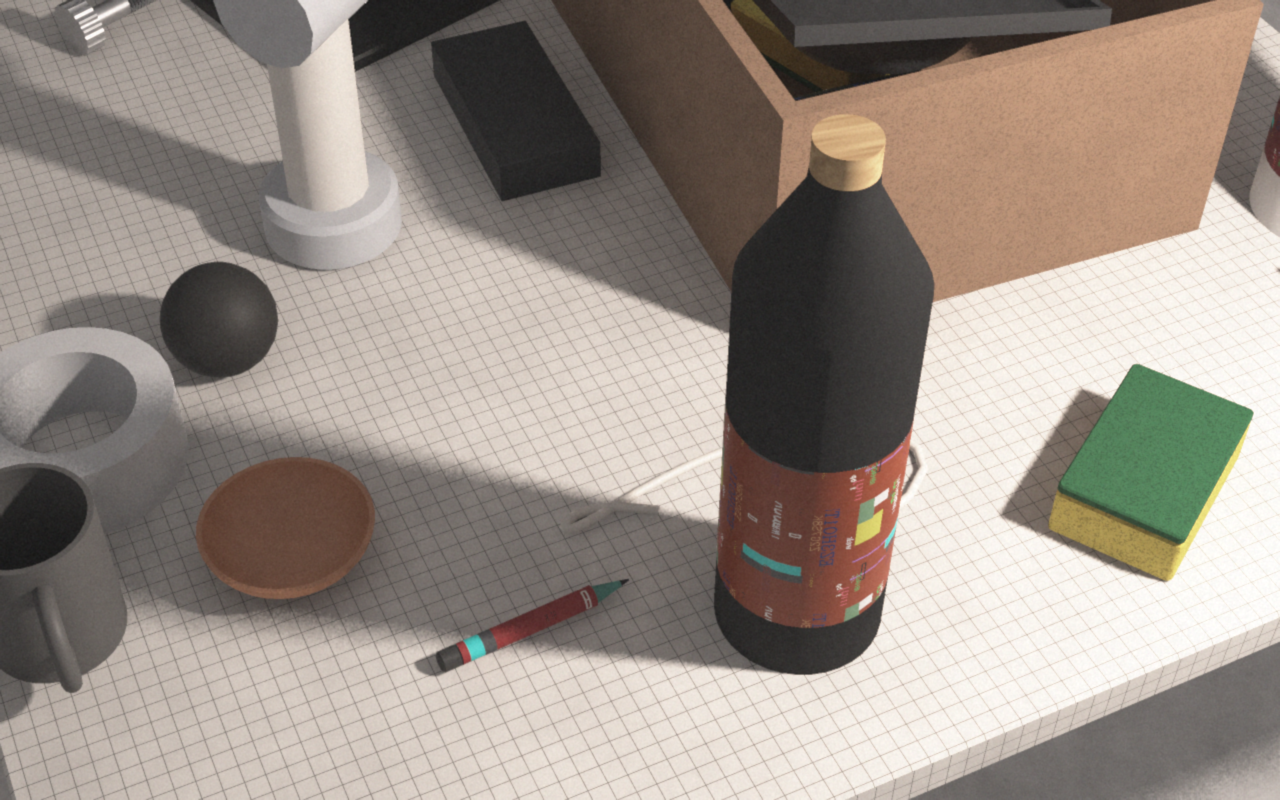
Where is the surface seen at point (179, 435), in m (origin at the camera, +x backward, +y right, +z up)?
(-1.045, -0.254, -0.020)

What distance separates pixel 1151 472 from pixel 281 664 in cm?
46.7

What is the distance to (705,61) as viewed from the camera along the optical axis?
3.596 ft

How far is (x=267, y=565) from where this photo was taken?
1.01m

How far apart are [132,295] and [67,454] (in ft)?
0.59

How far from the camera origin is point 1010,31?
1.08 m

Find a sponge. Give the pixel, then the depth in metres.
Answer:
(1150, 471), 1.012 metres

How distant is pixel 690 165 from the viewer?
3.844 ft

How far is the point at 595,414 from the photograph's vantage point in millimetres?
1090

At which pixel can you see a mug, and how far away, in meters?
(57, 585), 0.912 meters

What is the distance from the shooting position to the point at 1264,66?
1.32 metres

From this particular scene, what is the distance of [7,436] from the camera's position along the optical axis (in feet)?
3.44

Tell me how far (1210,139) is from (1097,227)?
0.08 meters

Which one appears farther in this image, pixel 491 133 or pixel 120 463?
pixel 491 133

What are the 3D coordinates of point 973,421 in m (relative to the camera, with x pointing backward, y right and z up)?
(-1.088, 0.191, -0.012)

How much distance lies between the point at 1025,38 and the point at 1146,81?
24.3 centimetres

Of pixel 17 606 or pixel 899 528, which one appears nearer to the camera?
pixel 17 606

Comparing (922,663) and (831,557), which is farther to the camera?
(922,663)

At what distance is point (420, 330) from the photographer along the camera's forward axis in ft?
3.73
